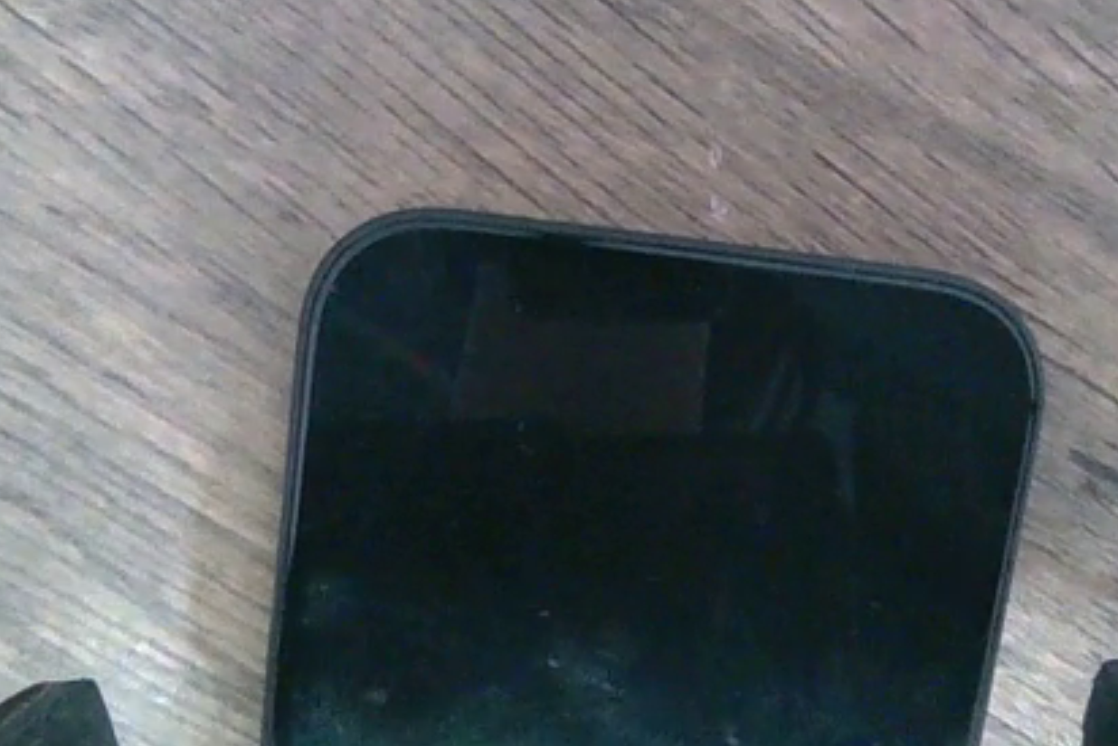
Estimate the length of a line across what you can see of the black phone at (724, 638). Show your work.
Actual size ≈ 7.2 cm
Opposite edges: (276, 596), (995, 664)
Apparent size = √((995 − 276)² + (664 − 596)²) = 722 px
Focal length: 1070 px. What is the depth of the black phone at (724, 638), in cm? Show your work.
Depth = focal length × actual size ÷ apparent size = 1070 × 7.2 ÷ 722 = 10.7 cm
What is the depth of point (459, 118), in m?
0.105
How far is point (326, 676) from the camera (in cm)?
10.5
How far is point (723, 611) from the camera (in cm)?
10.5
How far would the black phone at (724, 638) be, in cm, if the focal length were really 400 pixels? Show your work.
Depth = focal length × actual size ÷ apparent size = 400 × 7.2 ÷ 722 = 4.0 cm
